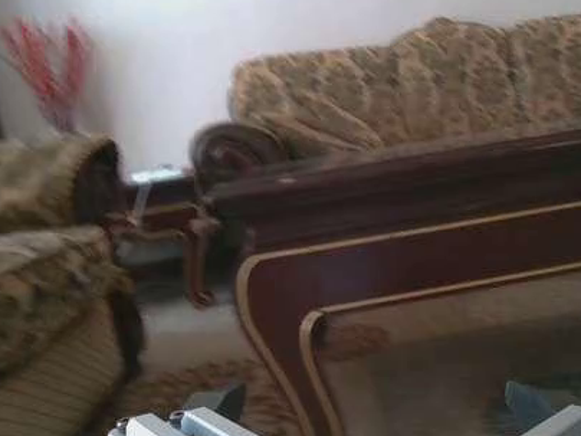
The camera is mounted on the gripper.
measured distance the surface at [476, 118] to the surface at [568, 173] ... 1.84 m.
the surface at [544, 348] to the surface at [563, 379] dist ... 0.17 m.
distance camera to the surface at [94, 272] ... 1.21 m.
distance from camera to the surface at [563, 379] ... 1.08 m.
